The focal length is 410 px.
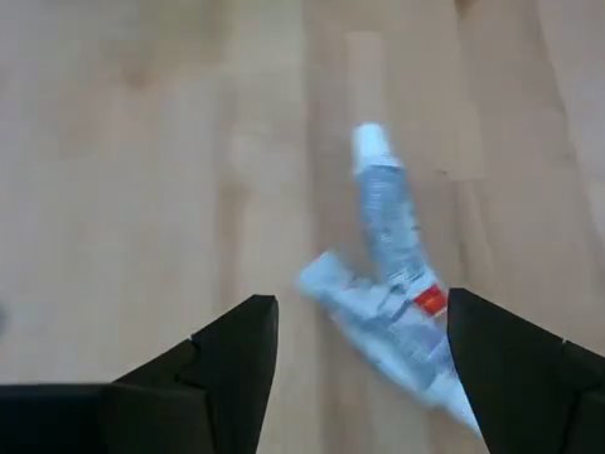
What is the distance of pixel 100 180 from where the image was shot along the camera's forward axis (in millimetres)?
234

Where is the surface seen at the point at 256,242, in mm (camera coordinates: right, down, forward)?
(-24, 8, 215)

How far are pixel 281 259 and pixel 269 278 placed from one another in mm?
12

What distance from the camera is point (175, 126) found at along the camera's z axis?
24.1cm

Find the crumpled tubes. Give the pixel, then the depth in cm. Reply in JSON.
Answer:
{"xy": [390, 278], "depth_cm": 18.2}

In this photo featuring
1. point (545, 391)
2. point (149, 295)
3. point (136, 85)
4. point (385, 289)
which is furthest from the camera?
point (136, 85)

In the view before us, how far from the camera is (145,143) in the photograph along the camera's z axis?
239 millimetres

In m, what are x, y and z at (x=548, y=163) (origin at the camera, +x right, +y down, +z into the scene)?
(0.133, -0.034, 0.213)

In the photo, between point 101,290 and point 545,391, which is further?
point 101,290

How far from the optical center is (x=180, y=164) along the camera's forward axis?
233 millimetres

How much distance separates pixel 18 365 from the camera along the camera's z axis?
0.676 feet

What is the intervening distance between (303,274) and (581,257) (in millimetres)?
140

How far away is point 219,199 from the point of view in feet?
0.734

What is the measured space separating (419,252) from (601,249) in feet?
0.323

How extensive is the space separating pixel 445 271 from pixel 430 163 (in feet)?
0.197

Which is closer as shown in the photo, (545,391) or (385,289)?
(545,391)

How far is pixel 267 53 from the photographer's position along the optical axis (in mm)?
252

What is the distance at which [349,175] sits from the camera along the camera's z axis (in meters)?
0.221
